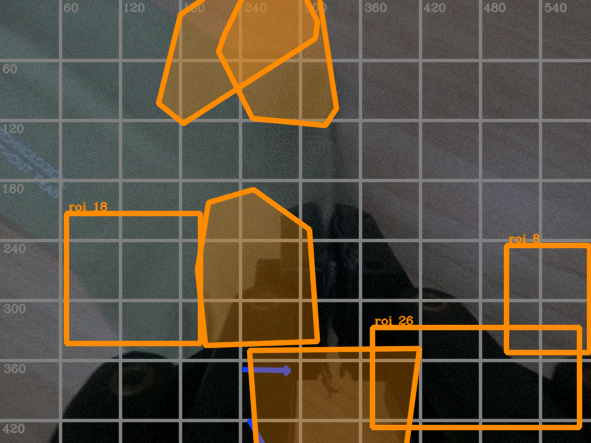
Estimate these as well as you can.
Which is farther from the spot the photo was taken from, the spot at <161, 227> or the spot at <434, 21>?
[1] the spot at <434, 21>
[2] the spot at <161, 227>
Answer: [1]
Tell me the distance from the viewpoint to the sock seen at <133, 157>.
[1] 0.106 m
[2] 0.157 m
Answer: [1]
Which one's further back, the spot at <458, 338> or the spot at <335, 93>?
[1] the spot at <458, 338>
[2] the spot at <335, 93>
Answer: [2]
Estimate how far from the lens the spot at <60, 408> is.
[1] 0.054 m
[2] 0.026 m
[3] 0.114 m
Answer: [3]
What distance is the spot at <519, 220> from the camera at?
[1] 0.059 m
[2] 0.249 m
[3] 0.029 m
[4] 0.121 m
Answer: [4]
